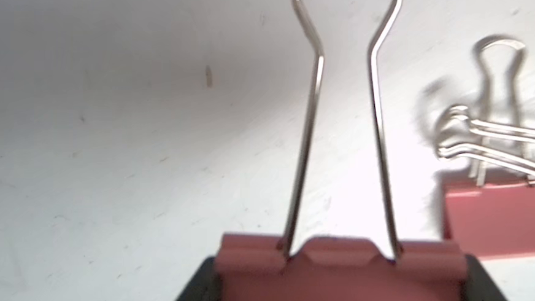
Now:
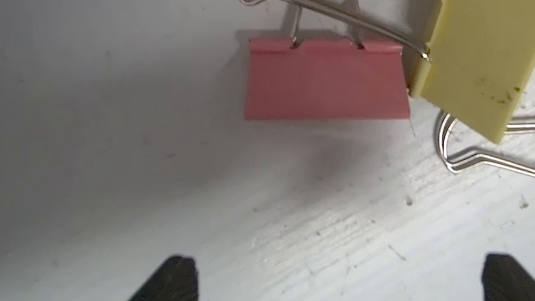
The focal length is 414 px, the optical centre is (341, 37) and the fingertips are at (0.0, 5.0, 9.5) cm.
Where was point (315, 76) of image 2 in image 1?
[499, 213]
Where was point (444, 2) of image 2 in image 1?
out of view
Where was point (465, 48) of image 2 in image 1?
out of view
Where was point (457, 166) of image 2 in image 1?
out of view
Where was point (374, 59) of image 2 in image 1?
out of view
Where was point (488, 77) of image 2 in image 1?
out of view
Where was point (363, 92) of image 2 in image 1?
out of view
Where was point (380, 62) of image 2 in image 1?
out of view
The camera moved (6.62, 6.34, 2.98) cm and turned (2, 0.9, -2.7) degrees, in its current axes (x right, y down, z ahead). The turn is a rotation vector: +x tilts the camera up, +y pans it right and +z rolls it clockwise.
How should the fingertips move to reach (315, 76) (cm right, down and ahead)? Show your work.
Match in image 1: (499, 213)
Lens distortion: small
Without the rotation = (499, 213) rotated by (-2, -0.9, 2.7) degrees = (485, 236)
Shift in x = 485 - 315 = 170 px
Pixels from centre = 485 - 341 = 144 px
Depth = (focal length · move right - pixels from centre · move ahead) / shift = (414 · 6.62 - 144 · 2.98) / 170 = (2740.68 - 429.12) / 170 = 2311.56 / 170 = 13.6 cm
Right of the camera = (x - centre x) · depth / focal length = (315 - 341) · 13.6 / 414 = -0.9 cm
Down from the camera = (y - centre y) · depth / focal length = (76 - 37) · 13.6 / 414 = 1.3 cm
Offset = (right, down, depth) - fingertips = (-0.9, 1.3, 13.6) - (0.0, 5.0, 9.5) = (-0.9, -3.7, 4.1) cm
Between the fingers? no
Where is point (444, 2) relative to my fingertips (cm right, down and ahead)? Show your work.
Match in image 1: out of view, so can't triangulate
Depth by eye ≈ 12.8 cm
Right of the camera = (x - centre x) · depth / focal length = (444 - 341) · 12.8 / 414 = 3.2 cm
Down from the camera = (y - centre y) · depth / focal length = (2 - 37) · 12.8 / 414 = -1.1 cm
Offset = (right, down, depth) - fingertips = (3.2, -1.1, 12.8) - (0.0, 5.0, 9.5) = (3.2, -6.1, 3.3) cm
Between the fingers? no
